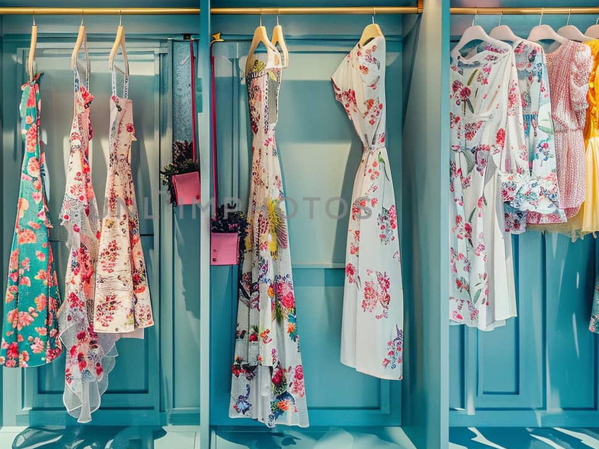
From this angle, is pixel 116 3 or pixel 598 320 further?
pixel 598 320

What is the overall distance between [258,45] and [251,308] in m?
1.11

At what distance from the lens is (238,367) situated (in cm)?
214

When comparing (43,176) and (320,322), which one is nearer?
(43,176)

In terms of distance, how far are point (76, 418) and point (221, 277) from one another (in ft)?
2.97

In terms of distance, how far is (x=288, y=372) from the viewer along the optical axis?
2.10 meters

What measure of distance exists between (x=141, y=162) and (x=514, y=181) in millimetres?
1528

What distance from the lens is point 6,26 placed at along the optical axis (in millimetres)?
2145

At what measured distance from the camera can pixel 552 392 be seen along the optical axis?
2.61 m

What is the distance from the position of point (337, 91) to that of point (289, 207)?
55cm

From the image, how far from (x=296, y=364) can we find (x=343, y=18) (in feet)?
4.95

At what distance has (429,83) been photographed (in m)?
2.09

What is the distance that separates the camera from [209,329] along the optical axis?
1.91 metres

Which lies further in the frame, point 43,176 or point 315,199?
point 315,199

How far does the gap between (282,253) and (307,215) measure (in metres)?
0.37

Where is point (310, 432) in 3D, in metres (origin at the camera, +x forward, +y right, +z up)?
(2.37, 0.04, -0.91)

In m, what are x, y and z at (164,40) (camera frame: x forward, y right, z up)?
(2.26, -0.60, 0.82)

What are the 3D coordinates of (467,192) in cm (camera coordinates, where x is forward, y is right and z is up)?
(223, 66, 13)

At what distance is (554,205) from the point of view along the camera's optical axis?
215 centimetres

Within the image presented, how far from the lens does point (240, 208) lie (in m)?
2.36

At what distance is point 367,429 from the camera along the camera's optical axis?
7.99ft
